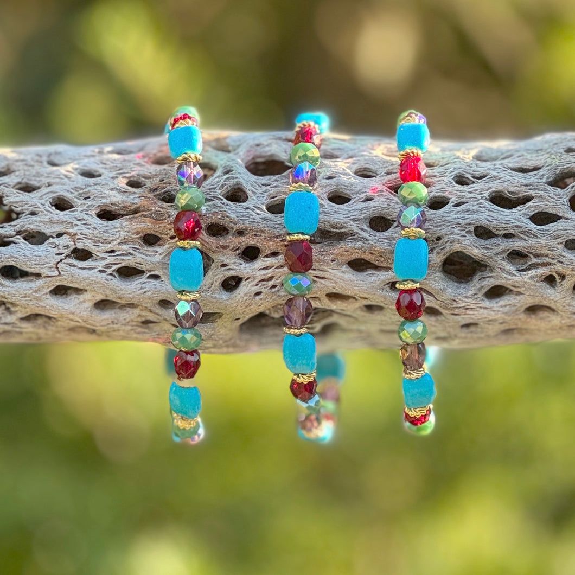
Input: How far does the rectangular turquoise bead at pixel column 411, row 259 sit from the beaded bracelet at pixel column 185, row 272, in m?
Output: 0.047 m
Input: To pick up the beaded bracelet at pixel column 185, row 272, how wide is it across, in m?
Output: 0.007 m
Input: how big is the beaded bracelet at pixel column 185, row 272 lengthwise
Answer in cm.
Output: 7.2 cm
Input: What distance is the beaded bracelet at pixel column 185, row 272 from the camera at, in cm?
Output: 19.6 cm
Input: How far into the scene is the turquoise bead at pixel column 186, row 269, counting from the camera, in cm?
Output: 19.6 cm
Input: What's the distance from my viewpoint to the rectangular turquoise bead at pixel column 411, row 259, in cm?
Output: 19.2 cm
